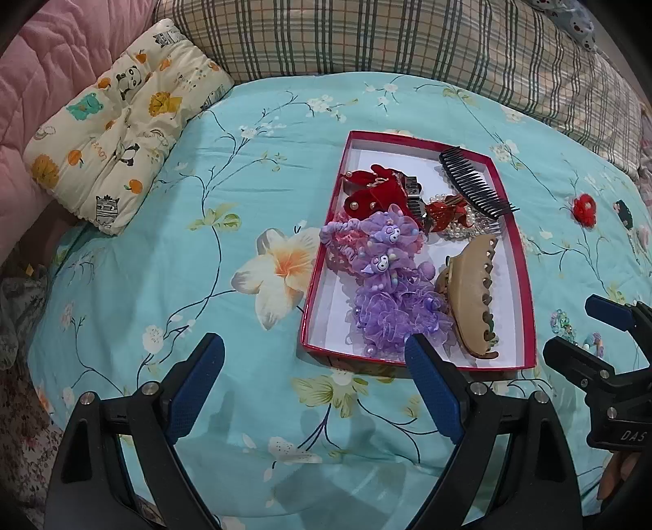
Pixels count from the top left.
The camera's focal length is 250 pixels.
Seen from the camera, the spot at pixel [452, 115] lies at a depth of 323 millimeters.
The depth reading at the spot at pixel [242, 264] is 249 millimeters.
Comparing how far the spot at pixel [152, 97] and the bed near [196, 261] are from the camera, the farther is the spot at pixel [152, 97].
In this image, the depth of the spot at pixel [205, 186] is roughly 314 millimeters.
